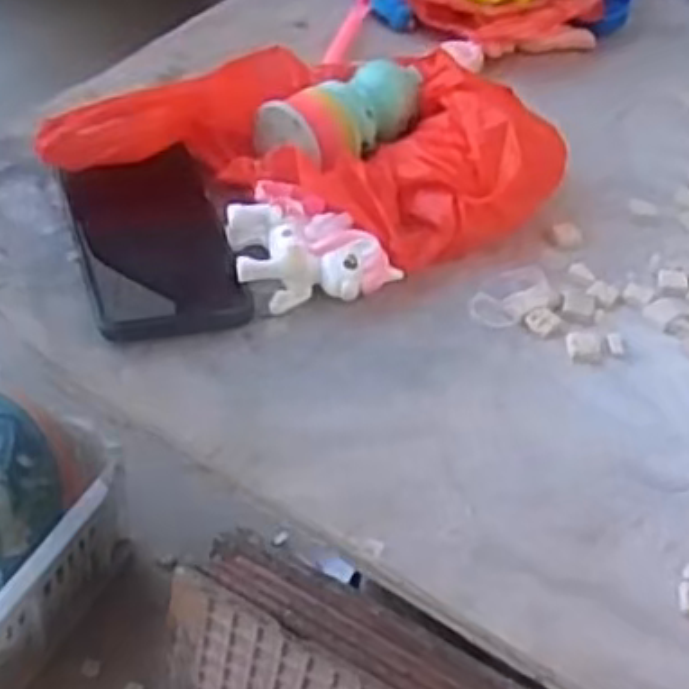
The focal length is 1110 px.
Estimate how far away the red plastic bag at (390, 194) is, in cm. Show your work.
Edge pixels: (84, 105), (515, 232)
Physical size ~ 26.6 cm
Apparent size = sqrt((515 - 84)**2 + (232 - 105)**2) = 449 px
Distance = focal length * physical size / apparent size = 1110 * 26.6 / 449 = 65.8 cm
